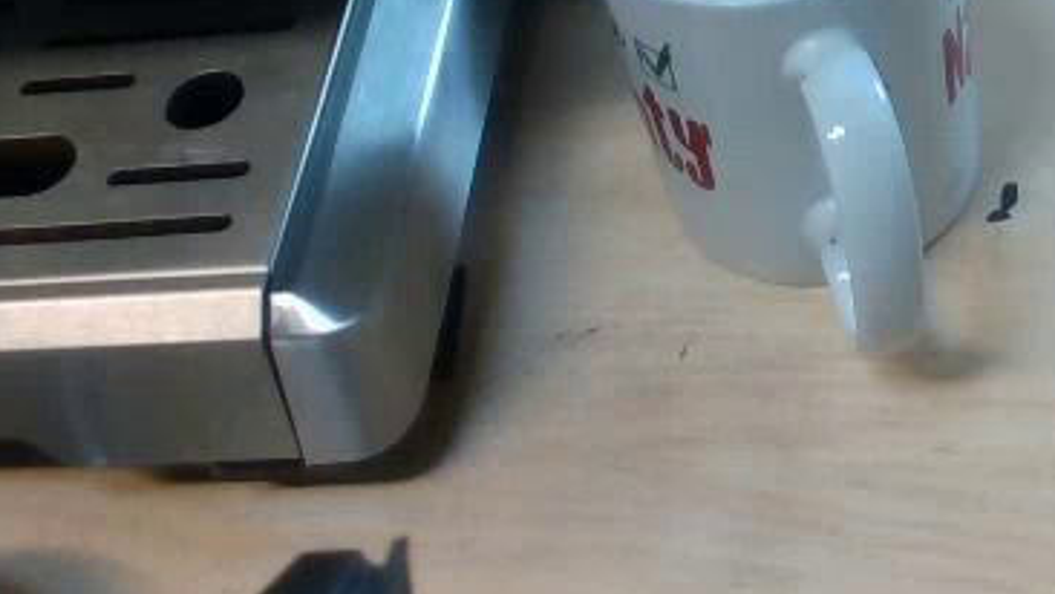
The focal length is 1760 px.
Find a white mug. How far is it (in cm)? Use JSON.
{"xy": [779, 27], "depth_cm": 35.7}
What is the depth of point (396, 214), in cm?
39.3
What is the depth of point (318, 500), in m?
0.41
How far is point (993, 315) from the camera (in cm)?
41.0
